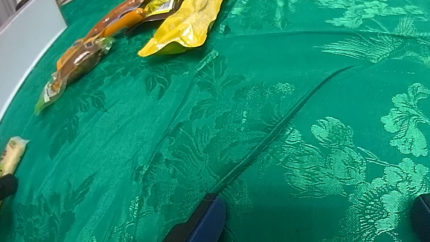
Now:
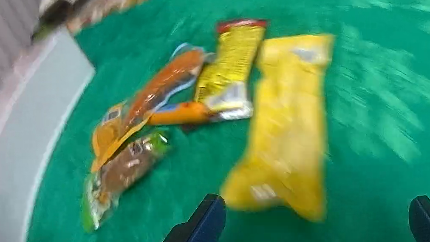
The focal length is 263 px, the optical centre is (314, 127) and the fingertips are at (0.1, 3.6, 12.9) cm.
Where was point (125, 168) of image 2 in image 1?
[78, 58]
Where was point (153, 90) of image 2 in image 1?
[110, 15]
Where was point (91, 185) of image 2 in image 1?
[49, 82]
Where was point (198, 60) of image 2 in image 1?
out of view
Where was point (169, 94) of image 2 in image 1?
[120, 14]
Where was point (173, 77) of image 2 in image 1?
[126, 6]
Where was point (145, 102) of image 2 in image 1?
[102, 23]
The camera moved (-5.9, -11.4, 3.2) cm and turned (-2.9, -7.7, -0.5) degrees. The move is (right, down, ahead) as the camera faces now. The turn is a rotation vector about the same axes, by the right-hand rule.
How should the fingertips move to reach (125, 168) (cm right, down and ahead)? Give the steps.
Same point in image 1: (78, 58)
Lens distortion: too large to triangulate
Depth ≈ 17.0 cm
Right of the camera ≈ -15.3 cm
Down from the camera ≈ 3.3 cm
From the fingertips = (right, down, depth) - fingertips = (-15.3, 3.3, 17.0) - (0.1, 3.6, 12.9) = (-15.4, -0.3, 4.1) cm
Between the fingers? no
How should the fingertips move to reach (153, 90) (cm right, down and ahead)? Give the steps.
Same point in image 1: (110, 15)
Lens distortion: too large to triangulate
Depth ≈ 21.8 cm
Right of the camera ≈ -15.6 cm
Down from the camera ≈ -3.5 cm
From the fingertips = (right, down, depth) - fingertips = (-15.6, -3.5, 21.8) - (0.1, 3.6, 12.9) = (-15.7, -7.1, 8.9) cm
Between the fingers? no
